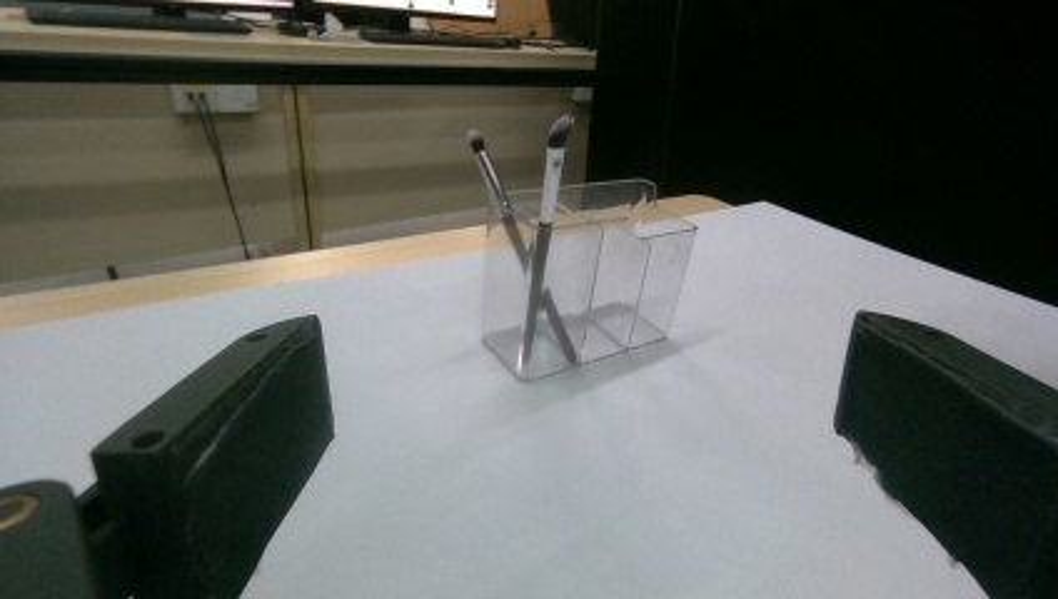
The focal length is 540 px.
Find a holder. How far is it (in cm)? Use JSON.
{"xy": [622, 243], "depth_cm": 31.6}
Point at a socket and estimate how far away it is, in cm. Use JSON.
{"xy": [230, 98], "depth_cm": 122.4}
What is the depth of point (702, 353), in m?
0.378
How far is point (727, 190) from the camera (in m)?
1.405
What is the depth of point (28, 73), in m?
0.814
